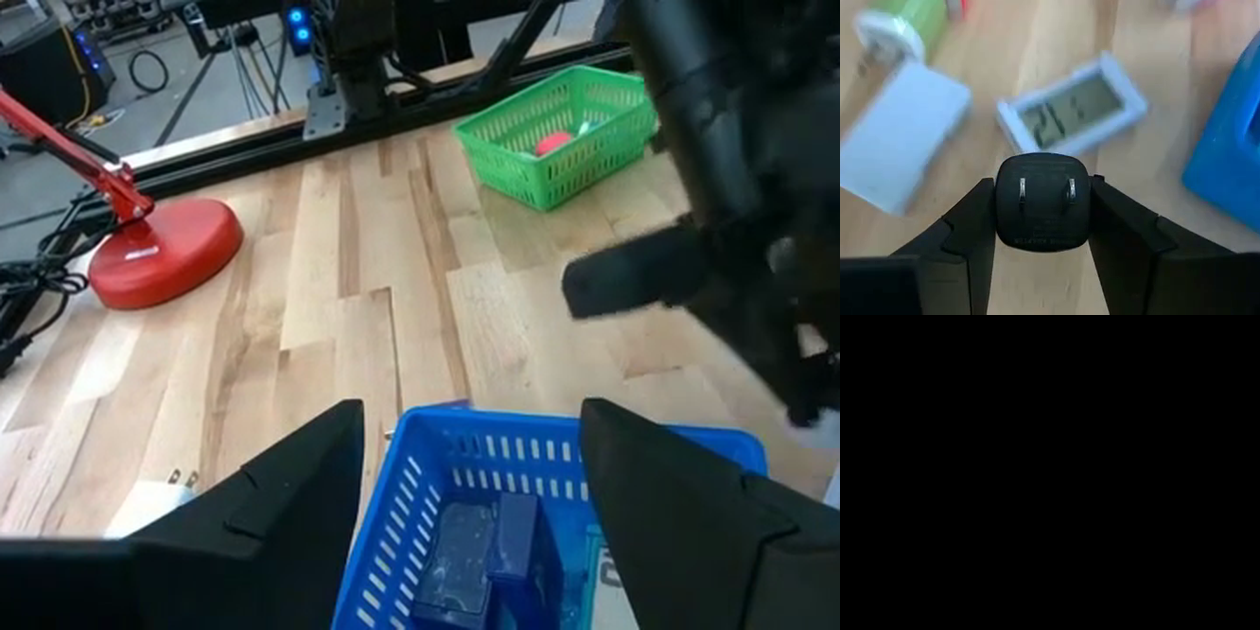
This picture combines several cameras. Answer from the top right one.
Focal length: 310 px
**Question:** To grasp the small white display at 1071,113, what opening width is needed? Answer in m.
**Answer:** About 0.034 metres across.

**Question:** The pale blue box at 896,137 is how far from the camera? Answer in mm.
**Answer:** The pale blue box at 896,137 sits about 126 millimetres away.

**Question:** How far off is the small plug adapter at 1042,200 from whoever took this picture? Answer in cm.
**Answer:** Looks like 8.8 centimetres.

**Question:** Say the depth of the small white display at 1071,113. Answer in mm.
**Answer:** That's 140 millimetres.

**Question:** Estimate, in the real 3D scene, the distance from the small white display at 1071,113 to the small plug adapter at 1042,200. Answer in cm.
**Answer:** I'd say 6.2 centimetres.

